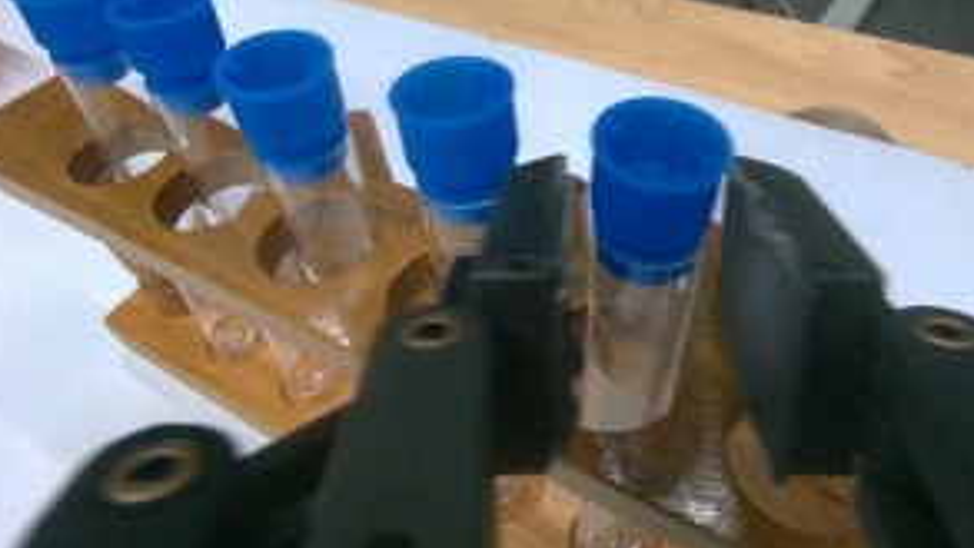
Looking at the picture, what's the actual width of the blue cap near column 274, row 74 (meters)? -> 0.014
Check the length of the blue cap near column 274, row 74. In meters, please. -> 0.022
